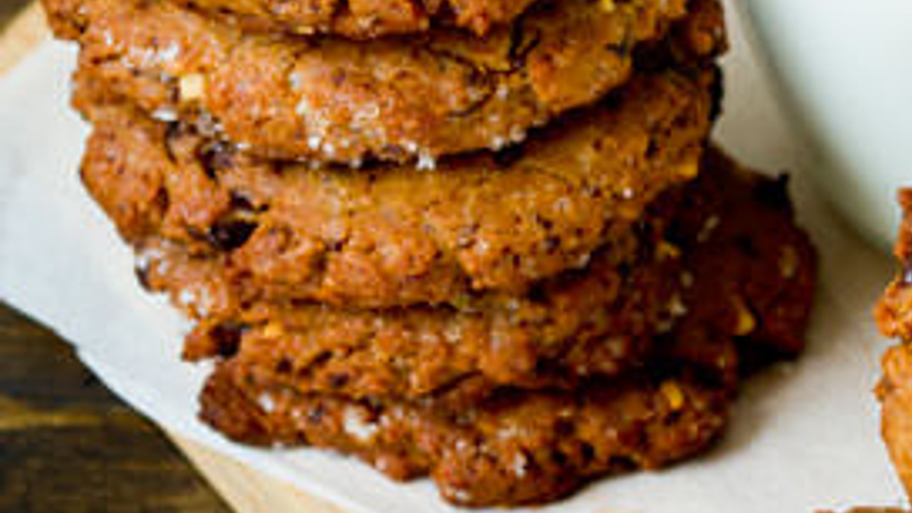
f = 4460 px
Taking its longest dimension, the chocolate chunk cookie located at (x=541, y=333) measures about 7cm.
